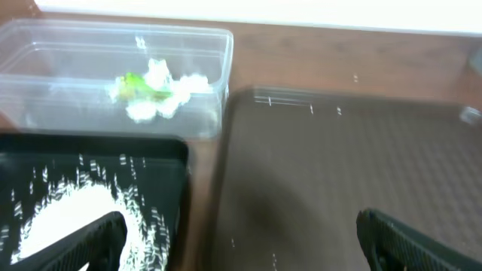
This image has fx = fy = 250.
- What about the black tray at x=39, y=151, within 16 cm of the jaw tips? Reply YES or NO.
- NO.
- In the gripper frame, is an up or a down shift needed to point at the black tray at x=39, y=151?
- Down.
